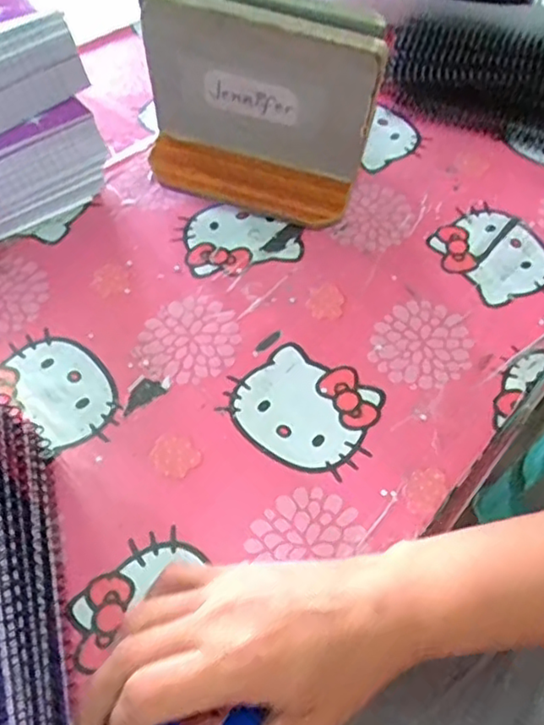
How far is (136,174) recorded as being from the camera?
49.0cm

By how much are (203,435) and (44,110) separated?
248mm

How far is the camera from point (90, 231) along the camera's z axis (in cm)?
45.9

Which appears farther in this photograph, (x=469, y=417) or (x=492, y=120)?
(x=492, y=120)

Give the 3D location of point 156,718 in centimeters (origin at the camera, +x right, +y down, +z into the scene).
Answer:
(-4.1, 12.8, 23.0)

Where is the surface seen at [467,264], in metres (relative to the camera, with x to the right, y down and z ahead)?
(0.134, -0.067, 0.439)

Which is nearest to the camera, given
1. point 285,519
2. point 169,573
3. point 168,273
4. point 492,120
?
point 169,573

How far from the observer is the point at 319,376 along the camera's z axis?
39.0 centimetres

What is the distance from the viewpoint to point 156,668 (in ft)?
0.773

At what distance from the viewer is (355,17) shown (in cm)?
38.5

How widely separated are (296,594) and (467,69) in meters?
0.439

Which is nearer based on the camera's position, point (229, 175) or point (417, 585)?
point (417, 585)

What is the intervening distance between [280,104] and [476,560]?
1.010ft

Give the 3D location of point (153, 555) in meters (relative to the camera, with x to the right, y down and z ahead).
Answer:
(-0.061, 0.099, 0.330)

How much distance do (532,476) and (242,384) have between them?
2.508ft

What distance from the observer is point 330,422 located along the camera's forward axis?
1.221 ft

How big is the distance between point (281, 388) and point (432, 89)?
0.989 ft

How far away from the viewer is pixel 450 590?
26.2 cm

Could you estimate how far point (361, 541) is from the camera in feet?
1.089

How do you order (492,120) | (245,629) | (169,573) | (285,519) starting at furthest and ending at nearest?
1. (492,120)
2. (285,519)
3. (169,573)
4. (245,629)

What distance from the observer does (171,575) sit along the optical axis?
0.297 m

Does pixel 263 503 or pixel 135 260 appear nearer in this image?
pixel 263 503

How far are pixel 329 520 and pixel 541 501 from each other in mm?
1091
